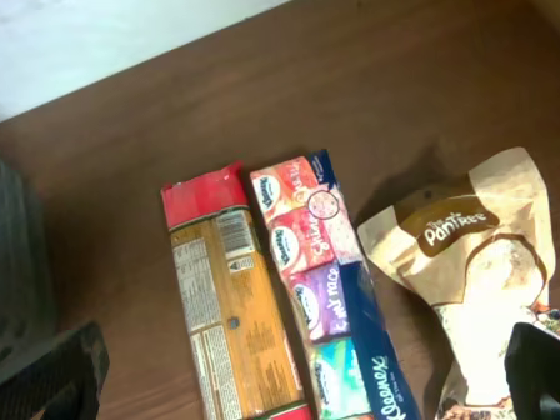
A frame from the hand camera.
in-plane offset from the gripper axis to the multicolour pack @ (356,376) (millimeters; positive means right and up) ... (34, -163)
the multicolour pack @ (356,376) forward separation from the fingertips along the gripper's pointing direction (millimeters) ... 132
